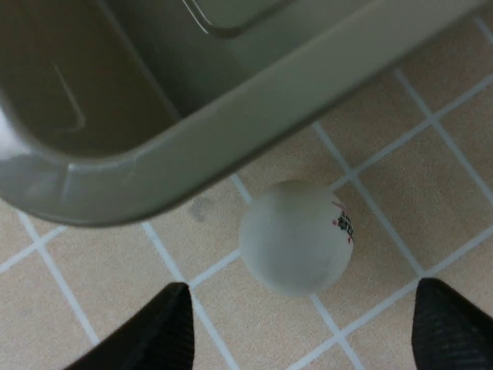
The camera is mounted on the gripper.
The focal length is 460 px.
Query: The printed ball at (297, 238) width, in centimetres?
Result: 3.8 cm
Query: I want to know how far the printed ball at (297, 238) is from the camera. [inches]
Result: 5.7 in
